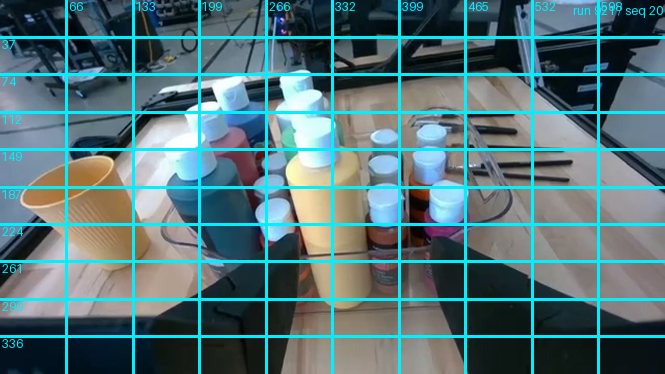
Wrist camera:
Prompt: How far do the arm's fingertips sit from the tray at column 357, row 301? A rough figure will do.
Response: about 190 millimeters

